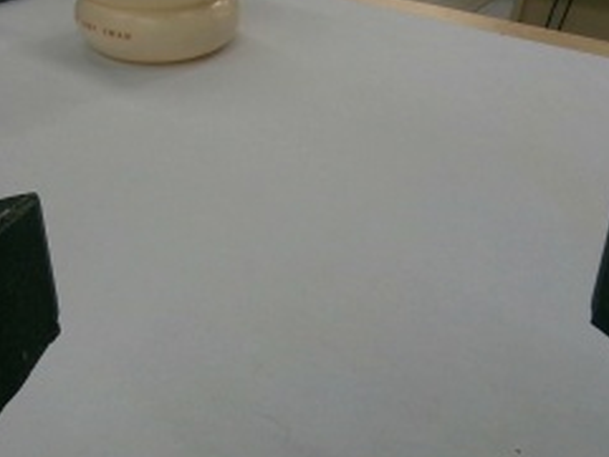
closer: the surface at (200, 140) or the surface at (226, 301) ... The surface at (226, 301).
closer one (the surface at (264, 140), the surface at (372, 69)) ... The surface at (264, 140).
the surface at (334, 119) camera distance ... 11.2 in.
camera-to-surface at (231, 233) distance ... 8.3 in.
Euclidean the surface at (147, 400)–the surface at (264, 140) ... 5.8 in.
the surface at (147, 400) camera range ... 6.0 in.
the surface at (231, 233) distance from the surface at (334, 119) ... 4.1 in.
